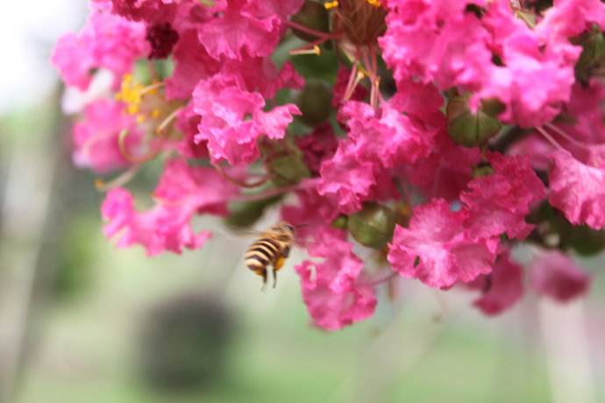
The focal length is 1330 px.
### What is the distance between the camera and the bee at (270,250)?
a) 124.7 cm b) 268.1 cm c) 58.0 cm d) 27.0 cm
d

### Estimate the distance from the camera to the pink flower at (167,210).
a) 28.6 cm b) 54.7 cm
a

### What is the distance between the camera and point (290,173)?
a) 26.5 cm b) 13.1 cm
a

